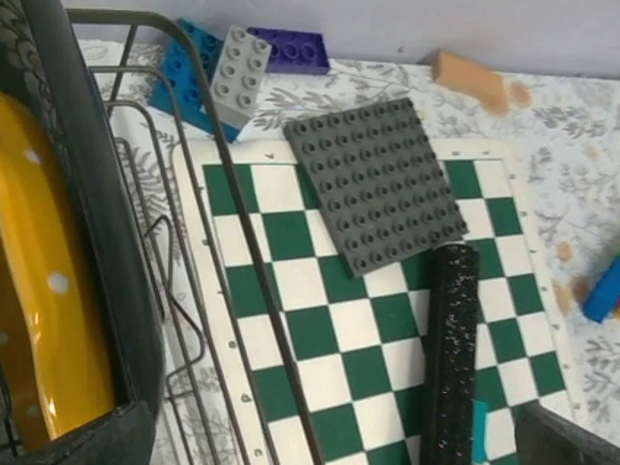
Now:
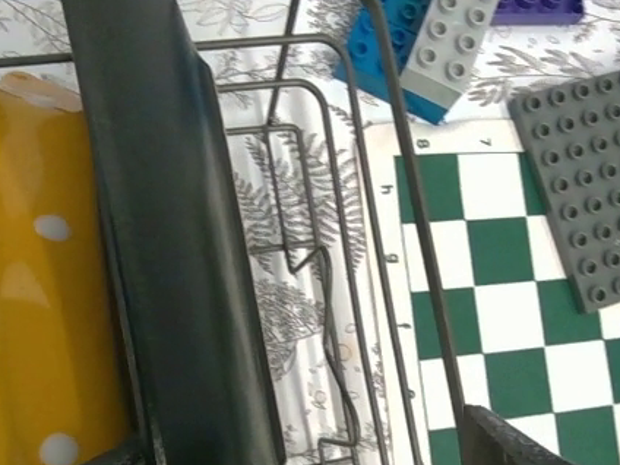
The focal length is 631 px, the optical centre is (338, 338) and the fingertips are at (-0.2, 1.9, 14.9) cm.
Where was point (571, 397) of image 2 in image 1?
[351, 340]
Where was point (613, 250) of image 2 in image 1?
[368, 232]
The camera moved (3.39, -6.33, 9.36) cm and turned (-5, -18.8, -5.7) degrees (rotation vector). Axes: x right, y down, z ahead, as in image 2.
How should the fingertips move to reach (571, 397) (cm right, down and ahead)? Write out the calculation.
Same point in image 1: (351, 340)
Lens distortion: small
With the camera's turn undone = (351, 340) rotated by (5, 18.8, 5.7) degrees = (570, 295)
Parallax in y = 295 - 397 = -102 px
Pixels from centre = 295 - 338 = -43 px
Depth = (focal length * move down - pixels from centre * move ahead) / parallax = (631 * (-6.33) - (-43) * 9.36) / (-102) = (-3994.23 - (-402.48)) / (-102) = -3591.75 / (-102) = 35.2 cm
Right of the camera = (x - centre x) * depth / focal length = (571 - 338) * 35.2 / 631 = 13.0 cm
Down from the camera = (y - centre y) * depth / focal length = (397 - 338) * 35.2 / 631 = 3.3 cm
From the fingertips = (right, down, depth) - fingertips = (13.0, 3.3, 35.2) - (-0.2, 1.9, 14.9) = (13.2, 1.4, 20.3) cm
Between the fingers? no
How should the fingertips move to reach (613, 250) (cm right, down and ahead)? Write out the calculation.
Same point in image 1: (368, 232)
Lens distortion: small
With the camera's turn undone = (368, 232) rotated by (5, 18.8, 5.7) degrees = (604, 178)
Parallax in y = 178 - 250 = -72 px
Pixels from centre = 178 - 338 = -160 px
Depth = (focal length * move down - pixels from centre * move ahead) / parallax = (631 * (-6.33) - (-160) * 9.36) / (-72) = (-3994.23 - (-1497.6)) / (-72) = -2496.63 / (-72) = 34.7 cm
Right of the camera = (x - centre x) * depth / focal length = (613 - 338) * 34.7 / 631 = 15.1 cm
Down from the camera = (y - centre y) * depth / focal length = (250 - 338) * 34.7 / 631 = -4.8 cm
From the fingertips = (right, down, depth) - fingertips = (15.1, -4.8, 34.7) - (-0.2, 1.9, 14.9) = (15.3, -6.7, 19.8) cm
Between the fingers? no
